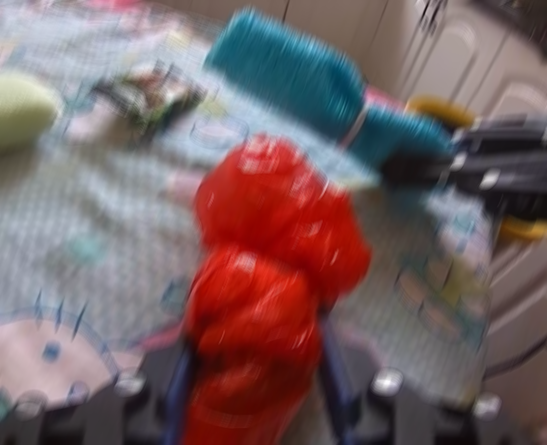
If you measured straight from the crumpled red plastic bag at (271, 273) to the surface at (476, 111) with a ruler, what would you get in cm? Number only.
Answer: 82.7
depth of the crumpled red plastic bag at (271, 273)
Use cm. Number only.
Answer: 9.9
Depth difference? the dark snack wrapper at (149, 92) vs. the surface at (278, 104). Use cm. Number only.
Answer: 3.4
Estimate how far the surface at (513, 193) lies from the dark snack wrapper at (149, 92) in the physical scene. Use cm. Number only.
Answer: 21.4
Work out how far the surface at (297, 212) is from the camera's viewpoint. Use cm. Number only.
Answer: 11.5
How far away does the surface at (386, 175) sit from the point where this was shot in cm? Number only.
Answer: 19.1
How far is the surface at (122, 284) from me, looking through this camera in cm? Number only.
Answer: 13.2
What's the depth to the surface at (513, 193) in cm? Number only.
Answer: 12.0
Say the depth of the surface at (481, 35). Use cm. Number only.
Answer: 65.6
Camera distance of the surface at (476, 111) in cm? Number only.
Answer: 69.7
